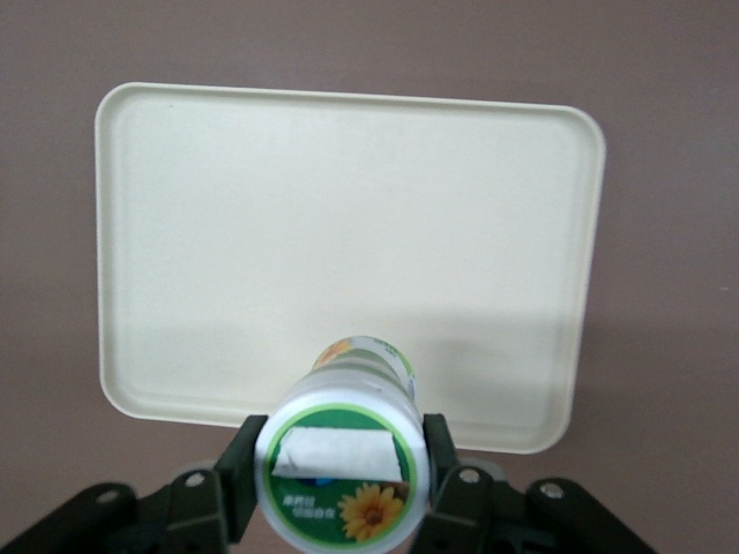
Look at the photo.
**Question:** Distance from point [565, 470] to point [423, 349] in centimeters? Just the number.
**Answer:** 15.9

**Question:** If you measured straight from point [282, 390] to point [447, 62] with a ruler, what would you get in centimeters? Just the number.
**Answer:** 29.0

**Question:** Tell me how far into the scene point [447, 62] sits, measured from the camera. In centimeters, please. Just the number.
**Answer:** 33.0

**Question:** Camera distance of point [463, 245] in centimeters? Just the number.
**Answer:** 34.7

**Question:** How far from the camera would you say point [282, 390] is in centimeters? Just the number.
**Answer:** 37.1

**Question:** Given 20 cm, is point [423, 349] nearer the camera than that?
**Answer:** No.

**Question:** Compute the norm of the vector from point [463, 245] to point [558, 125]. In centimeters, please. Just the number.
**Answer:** 11.3

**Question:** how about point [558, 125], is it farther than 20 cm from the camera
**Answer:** Yes.

